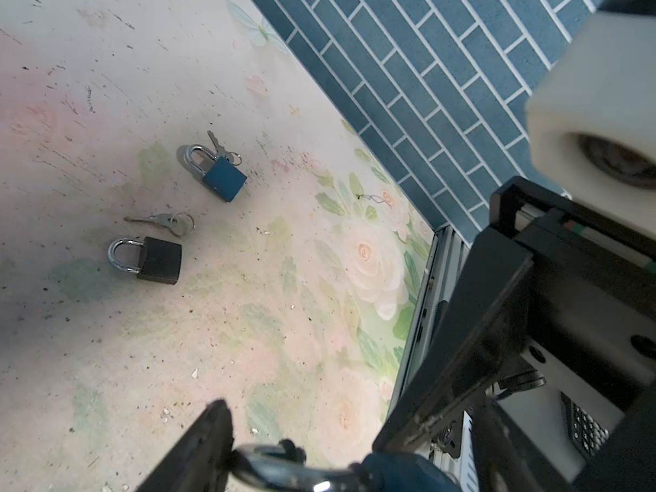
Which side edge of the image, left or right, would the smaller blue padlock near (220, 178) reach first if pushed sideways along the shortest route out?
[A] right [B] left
[B]

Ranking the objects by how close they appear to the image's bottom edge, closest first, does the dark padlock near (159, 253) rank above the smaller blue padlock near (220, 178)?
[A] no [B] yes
[B]

